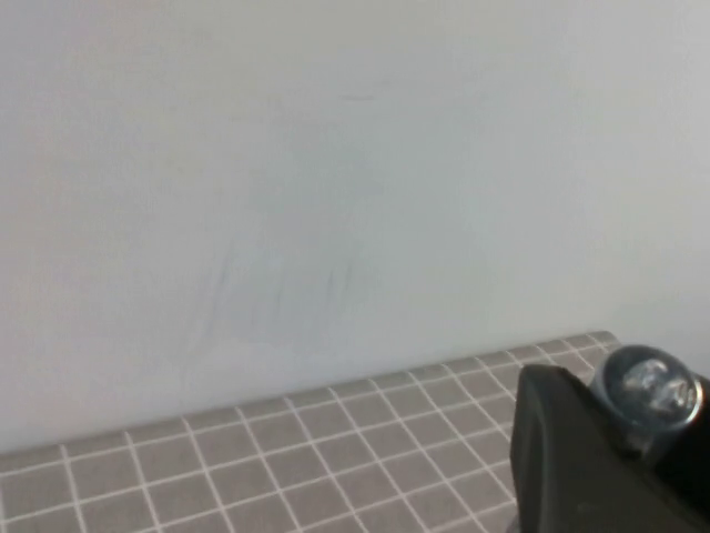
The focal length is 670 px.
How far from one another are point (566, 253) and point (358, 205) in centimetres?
28.9

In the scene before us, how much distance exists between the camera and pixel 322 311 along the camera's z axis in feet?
1.935

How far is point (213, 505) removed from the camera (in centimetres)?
50.3

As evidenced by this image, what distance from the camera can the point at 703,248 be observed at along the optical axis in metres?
0.863

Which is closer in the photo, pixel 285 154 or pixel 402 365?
pixel 285 154

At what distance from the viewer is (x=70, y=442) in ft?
1.714

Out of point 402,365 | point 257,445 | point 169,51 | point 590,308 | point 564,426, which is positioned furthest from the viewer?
point 590,308

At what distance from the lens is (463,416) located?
650 millimetres

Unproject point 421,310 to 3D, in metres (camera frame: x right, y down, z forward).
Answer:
(0.071, 0.034, 0.656)

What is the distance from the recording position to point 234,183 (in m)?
0.478

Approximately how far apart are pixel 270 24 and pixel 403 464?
36.9 centimetres

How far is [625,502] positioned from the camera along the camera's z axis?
0.229 feet

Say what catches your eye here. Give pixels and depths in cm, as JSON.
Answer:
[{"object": "white wall", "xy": [332, 168], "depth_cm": 51.3}]

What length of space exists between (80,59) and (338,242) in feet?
0.794

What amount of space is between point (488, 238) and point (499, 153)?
0.089 metres

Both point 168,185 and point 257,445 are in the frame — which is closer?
point 168,185

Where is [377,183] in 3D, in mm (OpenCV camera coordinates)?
(24, -74, 543)

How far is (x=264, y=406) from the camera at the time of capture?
60.0 centimetres
